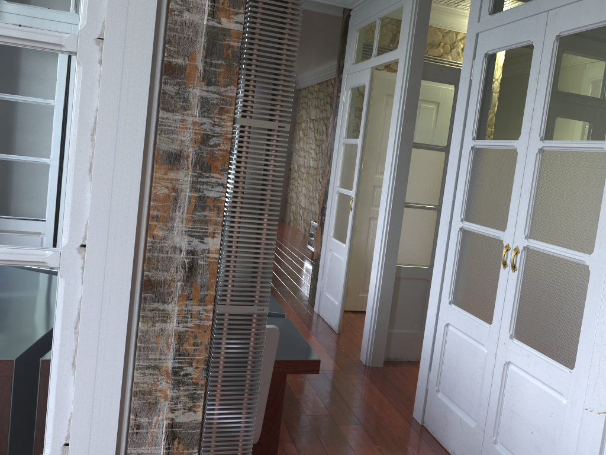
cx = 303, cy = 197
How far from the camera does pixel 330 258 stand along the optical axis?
4686 millimetres

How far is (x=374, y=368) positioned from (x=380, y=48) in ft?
7.83

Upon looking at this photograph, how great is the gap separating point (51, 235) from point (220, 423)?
0.54 meters

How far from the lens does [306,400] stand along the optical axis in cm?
309

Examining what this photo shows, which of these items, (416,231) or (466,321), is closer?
(466,321)

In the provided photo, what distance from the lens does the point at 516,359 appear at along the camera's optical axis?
90.1 inches

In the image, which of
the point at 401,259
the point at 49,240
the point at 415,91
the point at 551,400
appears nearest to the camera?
the point at 49,240

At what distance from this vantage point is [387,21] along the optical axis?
3969 mm

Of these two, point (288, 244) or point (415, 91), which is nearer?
point (415, 91)

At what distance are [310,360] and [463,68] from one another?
1798 mm

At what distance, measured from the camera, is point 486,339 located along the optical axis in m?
2.49

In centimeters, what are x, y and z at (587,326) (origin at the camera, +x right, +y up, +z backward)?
(105, -47, -194)

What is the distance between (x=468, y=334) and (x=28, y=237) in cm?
218

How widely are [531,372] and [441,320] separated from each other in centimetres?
71

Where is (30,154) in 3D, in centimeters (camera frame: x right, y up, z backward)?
(-54, 9, -104)

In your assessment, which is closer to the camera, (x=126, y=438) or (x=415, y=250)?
(x=126, y=438)

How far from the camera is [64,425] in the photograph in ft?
3.61

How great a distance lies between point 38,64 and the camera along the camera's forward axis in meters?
1.03

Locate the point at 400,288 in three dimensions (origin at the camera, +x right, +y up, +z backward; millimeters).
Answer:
(715, -661, -3850)

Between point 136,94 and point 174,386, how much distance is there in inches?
24.5

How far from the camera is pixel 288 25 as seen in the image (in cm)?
110

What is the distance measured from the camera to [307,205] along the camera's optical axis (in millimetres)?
9702

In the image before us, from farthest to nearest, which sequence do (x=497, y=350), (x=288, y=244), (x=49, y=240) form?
(x=288, y=244) > (x=497, y=350) > (x=49, y=240)
